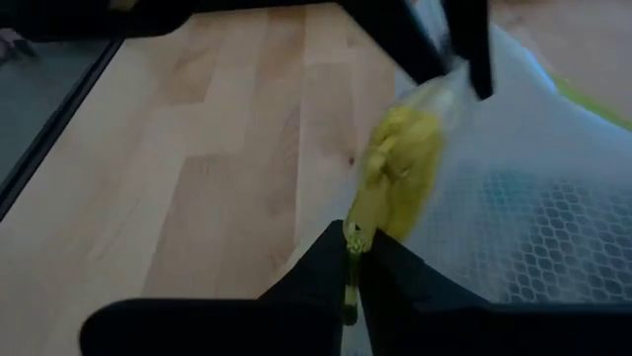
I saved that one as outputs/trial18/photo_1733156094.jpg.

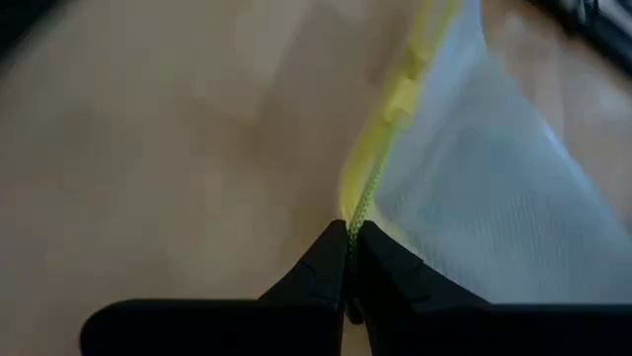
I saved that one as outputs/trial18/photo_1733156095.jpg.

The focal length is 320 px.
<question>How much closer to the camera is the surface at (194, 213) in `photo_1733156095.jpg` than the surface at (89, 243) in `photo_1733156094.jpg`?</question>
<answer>3.4 cm.</answer>
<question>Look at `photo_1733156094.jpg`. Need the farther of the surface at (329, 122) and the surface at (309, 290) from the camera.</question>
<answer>The surface at (329, 122).</answer>
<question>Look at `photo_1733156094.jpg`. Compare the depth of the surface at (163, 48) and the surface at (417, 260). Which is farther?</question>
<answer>The surface at (163, 48).</answer>
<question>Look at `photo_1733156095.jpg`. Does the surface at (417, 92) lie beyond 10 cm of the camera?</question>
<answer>Yes.</answer>
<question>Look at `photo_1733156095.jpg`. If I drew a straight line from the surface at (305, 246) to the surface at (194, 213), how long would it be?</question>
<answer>6.1 cm.</answer>
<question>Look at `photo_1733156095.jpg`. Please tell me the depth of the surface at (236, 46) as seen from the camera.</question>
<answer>20.3 cm.</answer>
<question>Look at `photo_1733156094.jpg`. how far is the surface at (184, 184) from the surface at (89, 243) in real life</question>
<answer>6.5 cm.</answer>
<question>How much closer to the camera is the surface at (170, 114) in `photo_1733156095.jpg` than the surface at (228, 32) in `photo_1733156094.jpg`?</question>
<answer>16.5 cm.</answer>
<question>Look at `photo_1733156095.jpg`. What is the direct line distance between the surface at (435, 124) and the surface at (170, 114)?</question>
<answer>19.1 cm.</answer>
